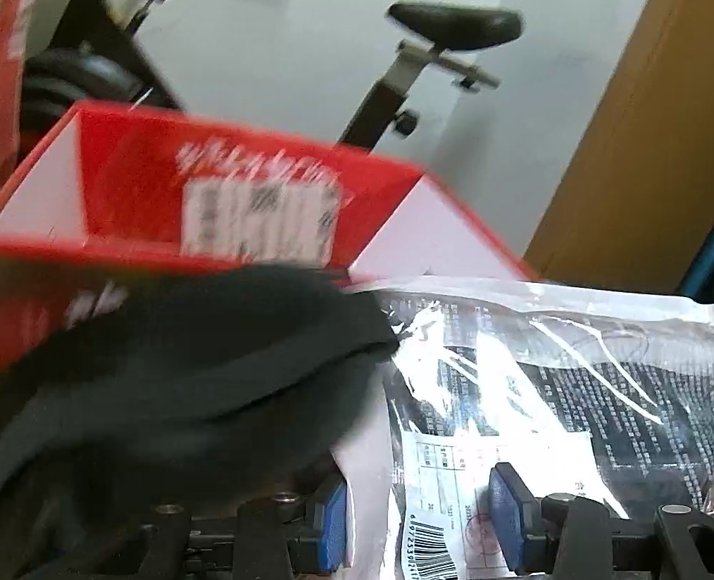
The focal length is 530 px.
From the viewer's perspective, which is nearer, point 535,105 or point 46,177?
point 46,177

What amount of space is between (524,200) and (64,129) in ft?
2.470

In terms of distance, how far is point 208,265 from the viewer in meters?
0.195

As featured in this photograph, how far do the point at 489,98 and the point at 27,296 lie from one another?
3.535 feet

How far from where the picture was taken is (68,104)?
0.777m

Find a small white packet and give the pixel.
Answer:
(432,509)

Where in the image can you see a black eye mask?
[172, 396]

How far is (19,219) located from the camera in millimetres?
222

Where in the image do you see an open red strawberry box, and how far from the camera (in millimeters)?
[207,206], 403 millimeters

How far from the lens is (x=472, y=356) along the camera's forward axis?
17.2 cm

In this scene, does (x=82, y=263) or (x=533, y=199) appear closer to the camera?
(x=82, y=263)

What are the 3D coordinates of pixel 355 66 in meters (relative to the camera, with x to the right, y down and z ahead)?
(-0.013, -0.512, 1.128)

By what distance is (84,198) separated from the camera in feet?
1.208

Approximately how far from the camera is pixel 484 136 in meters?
1.062

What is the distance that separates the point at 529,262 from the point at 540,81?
36.2 cm

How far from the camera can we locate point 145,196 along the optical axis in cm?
38.3

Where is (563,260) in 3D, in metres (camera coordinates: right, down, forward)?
(0.318, -0.051, 0.772)

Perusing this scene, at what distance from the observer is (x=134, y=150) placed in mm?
364

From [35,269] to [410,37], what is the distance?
112.7 centimetres

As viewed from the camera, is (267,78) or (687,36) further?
(267,78)
